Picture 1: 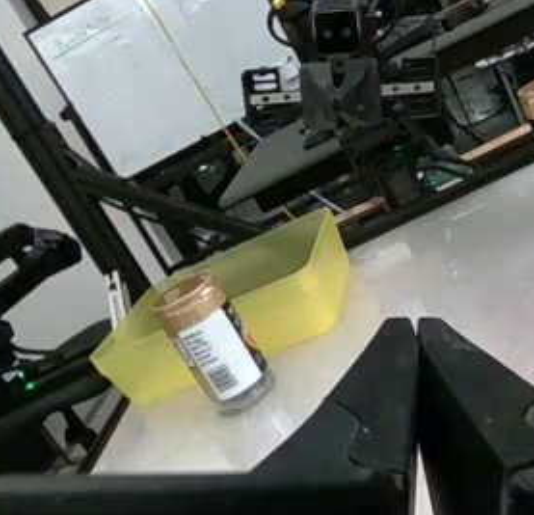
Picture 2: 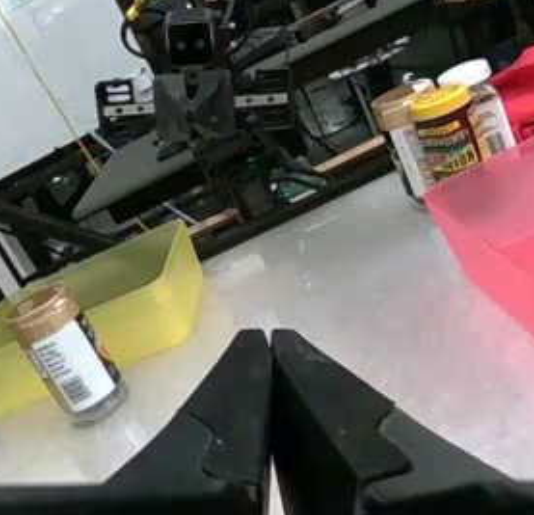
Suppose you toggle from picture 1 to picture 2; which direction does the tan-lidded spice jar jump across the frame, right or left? Left.
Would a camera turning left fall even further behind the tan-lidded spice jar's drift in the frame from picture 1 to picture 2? No.
